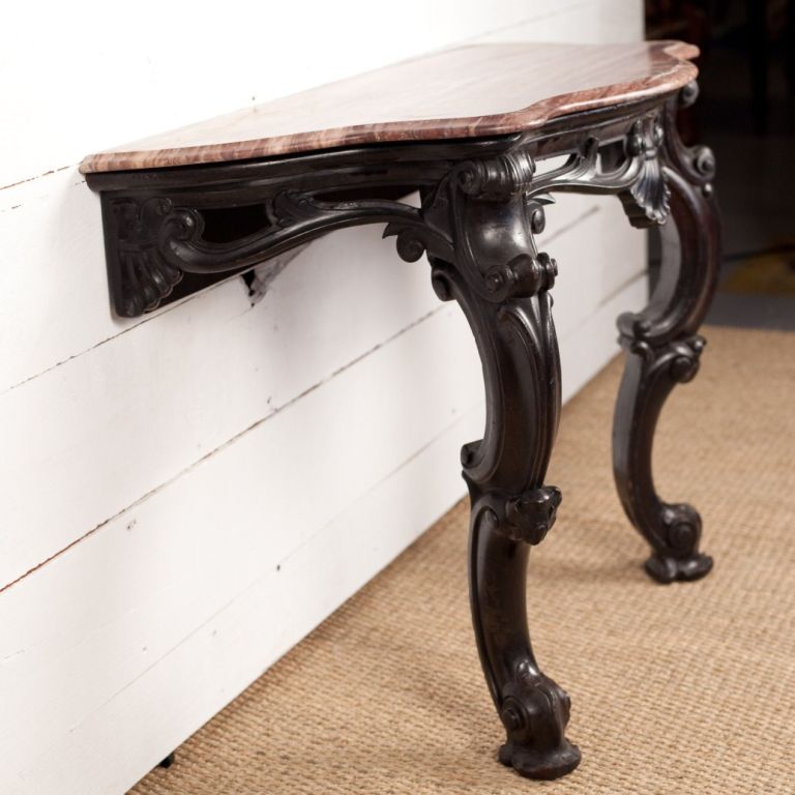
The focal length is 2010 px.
Question: For a 0.17 ft opening, is the scrolled foot at (x=536, y=727) narrow enough? Reply YES or NO.
Answer: NO

Question: Tell me the actual length of the scrolled foot at (x=536, y=727). Measure in feet.
Answer: ~0.5 ft

Question: how long is the dark mahogany leg at (x=512, y=432) actually, not in the image
Measure in feet.
Answer: ~2.6 ft

Question: So how far away from us is the scrolled foot at (x=536, y=727) in this picture in feet?
Answer: ~9.1 ft

